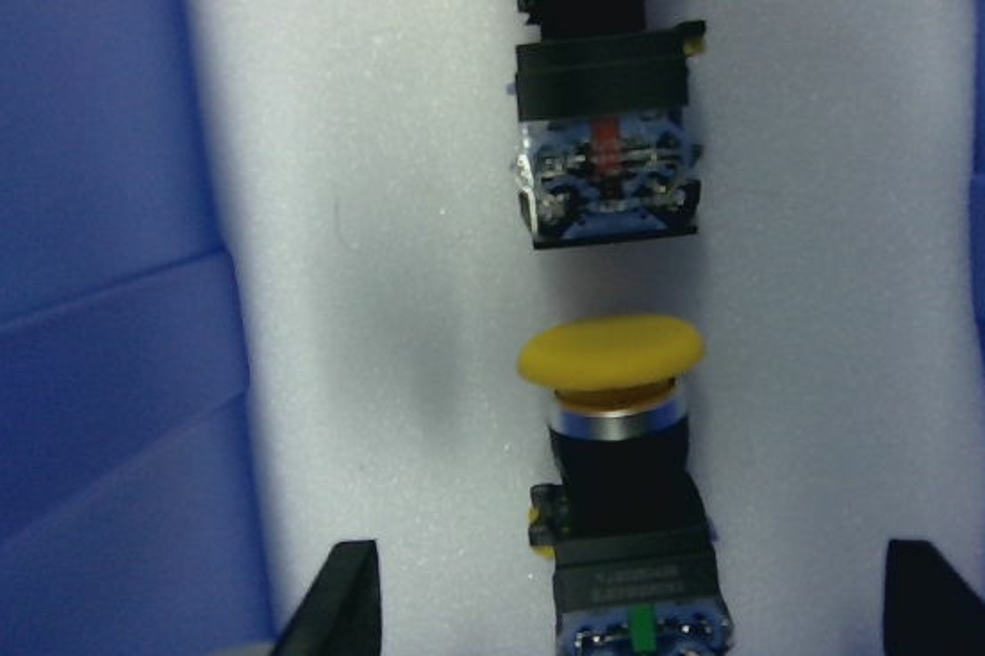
Compute the x-y correction (tool frame, no approach) needed to point the gripper at the yellow button at (612, 353). [centimetres] Left by 0.5 cm, then up by 3.8 cm
Tell me how much farther the gripper must advance to line up with the yellow button at (612, 353). [centimetres] 1.0 cm
